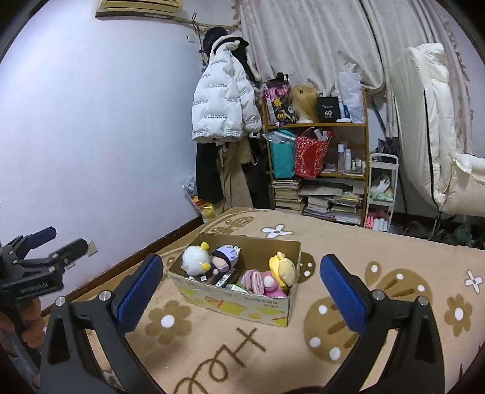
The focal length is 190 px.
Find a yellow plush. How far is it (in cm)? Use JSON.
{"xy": [282, 267], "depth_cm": 30.1}
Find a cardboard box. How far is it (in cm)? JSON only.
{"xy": [256, 251], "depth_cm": 41.2}
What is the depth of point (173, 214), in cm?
140.9
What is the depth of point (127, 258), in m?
1.138
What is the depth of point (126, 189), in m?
1.092
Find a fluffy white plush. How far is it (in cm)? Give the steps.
Position in the image: (194, 257)
Endpoints: (182, 260), (210, 262)
Size in the image = √((210 - 182)² + (262 - 260)²) = 28 px
Physical size ≈ 5.4 cm
Distance from the camera = focal length × physical size / size in the image = 190 × 5.4 / 28 = 36.6 cm
